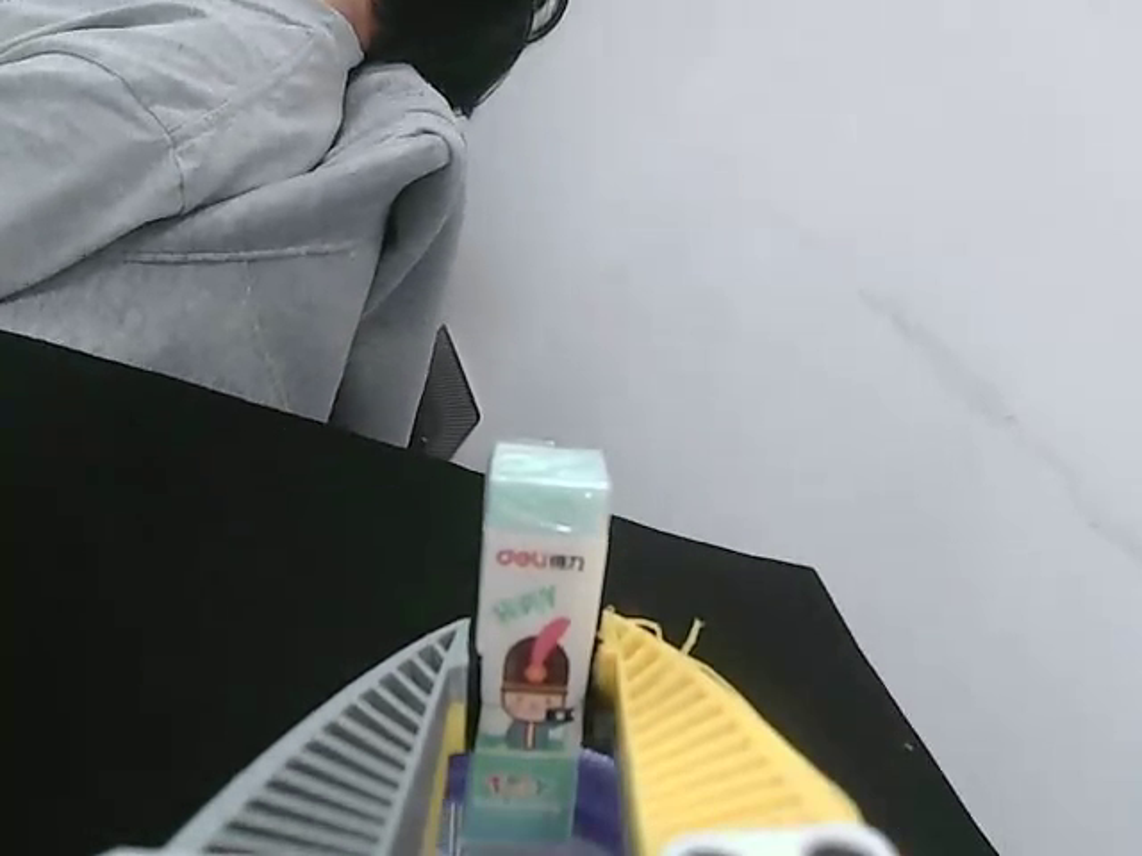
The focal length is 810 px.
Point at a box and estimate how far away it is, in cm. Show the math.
Pixel: (539, 626)
Endpoints: (474, 646), (592, 655)
Span in the image = sqrt((592 - 474)^2 + (655 - 646)^2) = 118 px
Real span ≈ 1.7 cm
Distance = focal length * real span / span in the image = 810 * 1.7 / 118 = 11.7 cm
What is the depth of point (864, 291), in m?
0.75
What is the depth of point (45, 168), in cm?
41.8
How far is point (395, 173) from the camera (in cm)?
50.6
